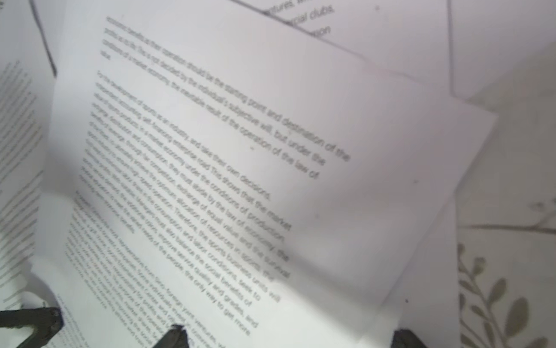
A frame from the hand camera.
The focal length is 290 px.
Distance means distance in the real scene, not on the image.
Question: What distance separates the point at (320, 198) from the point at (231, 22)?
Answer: The distance is about 0.076 metres.

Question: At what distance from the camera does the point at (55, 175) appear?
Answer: 0.198 metres, roughly.

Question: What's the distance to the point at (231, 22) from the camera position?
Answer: 0.120 metres, roughly.

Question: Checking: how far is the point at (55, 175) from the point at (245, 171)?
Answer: Best guess: 0.155 metres.

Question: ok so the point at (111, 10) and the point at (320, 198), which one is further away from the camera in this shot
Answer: The farther one is the point at (111, 10).

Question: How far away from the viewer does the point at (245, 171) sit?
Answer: About 0.120 metres.

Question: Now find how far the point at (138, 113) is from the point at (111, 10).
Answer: Estimated: 0.055 metres.

